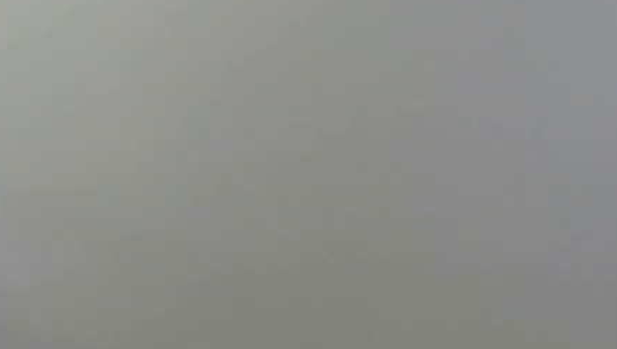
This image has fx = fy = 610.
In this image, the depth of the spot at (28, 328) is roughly 94.6 centimeters.
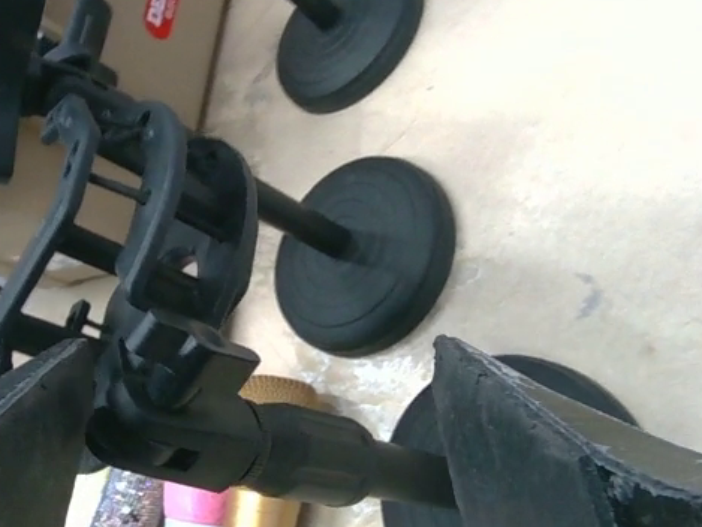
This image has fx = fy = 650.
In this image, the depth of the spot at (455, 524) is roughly 26.1 centimeters.
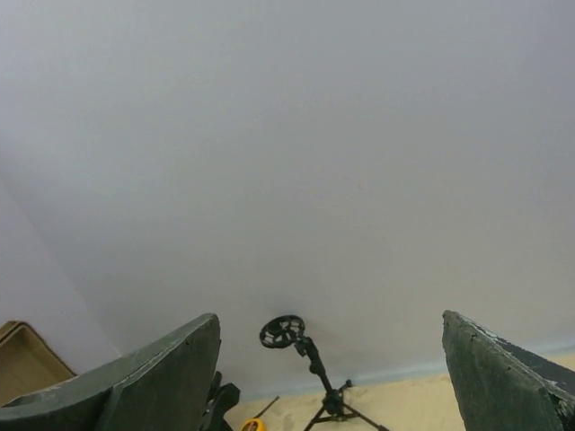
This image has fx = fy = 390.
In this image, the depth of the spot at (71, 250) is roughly 92.6 centimeters.
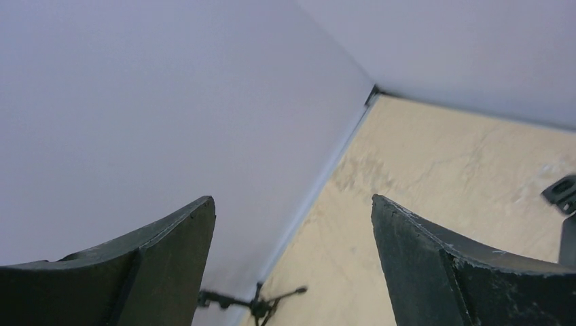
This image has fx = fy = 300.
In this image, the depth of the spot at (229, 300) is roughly 62.6 centimeters.
